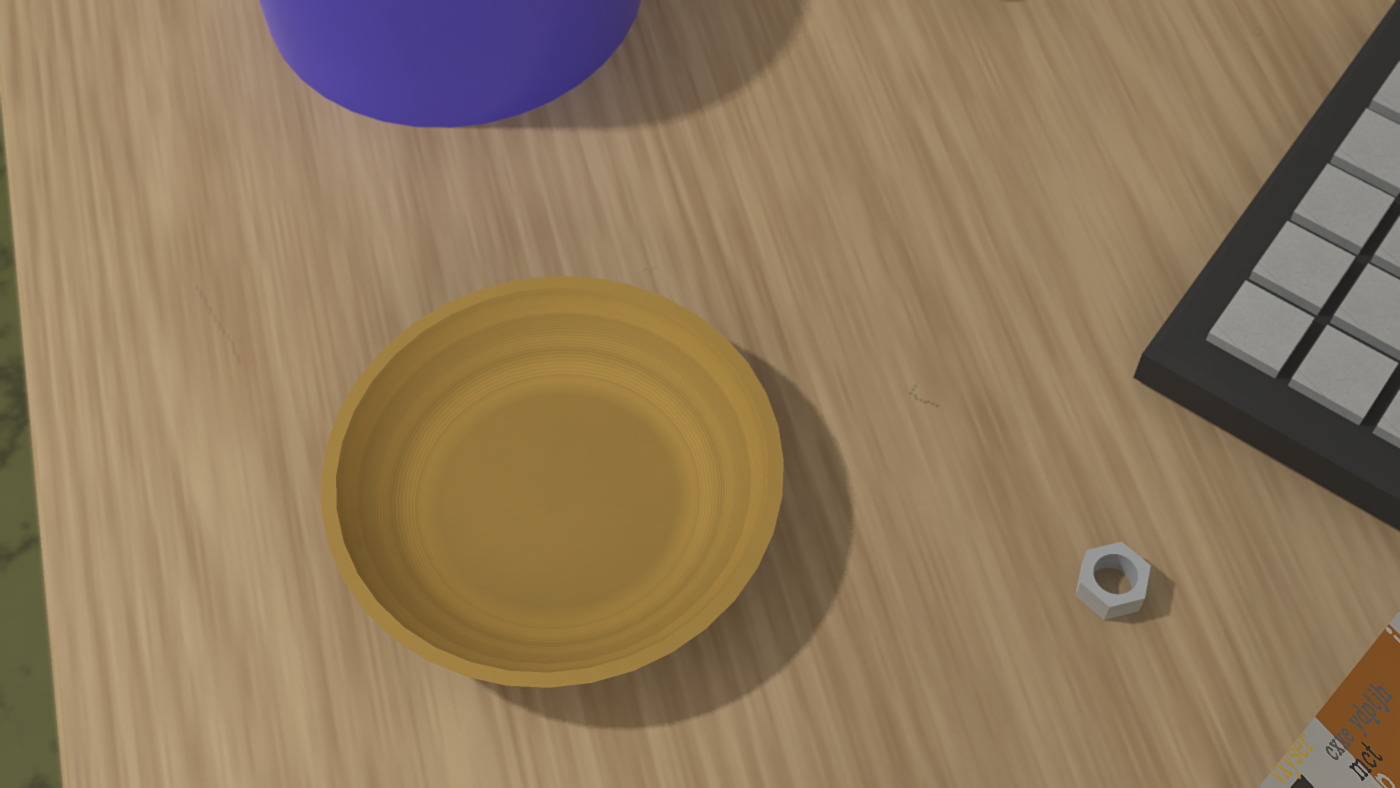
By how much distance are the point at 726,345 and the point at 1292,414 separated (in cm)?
11.7

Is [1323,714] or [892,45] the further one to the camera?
[892,45]

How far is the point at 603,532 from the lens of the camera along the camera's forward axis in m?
0.371

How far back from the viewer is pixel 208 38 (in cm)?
44.5

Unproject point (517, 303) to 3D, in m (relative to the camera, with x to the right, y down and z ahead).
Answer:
(-0.039, -0.019, 0.386)

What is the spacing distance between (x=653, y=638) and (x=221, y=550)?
9.5 cm

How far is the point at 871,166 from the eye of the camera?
42.1cm

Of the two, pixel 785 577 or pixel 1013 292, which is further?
pixel 1013 292

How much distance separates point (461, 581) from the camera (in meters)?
0.366

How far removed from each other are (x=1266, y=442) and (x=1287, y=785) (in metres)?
0.092

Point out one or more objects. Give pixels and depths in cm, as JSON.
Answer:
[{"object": "bowl", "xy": [552, 481], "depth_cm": 37.7}]

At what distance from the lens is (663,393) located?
385 millimetres

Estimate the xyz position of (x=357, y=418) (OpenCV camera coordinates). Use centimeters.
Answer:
(-7.0, 0.5, 37.2)

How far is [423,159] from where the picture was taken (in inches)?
16.73

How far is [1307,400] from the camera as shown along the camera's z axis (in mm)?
372

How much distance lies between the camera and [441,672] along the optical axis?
0.361 meters

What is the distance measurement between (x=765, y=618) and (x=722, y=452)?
0.117 ft

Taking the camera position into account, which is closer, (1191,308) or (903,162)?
(1191,308)
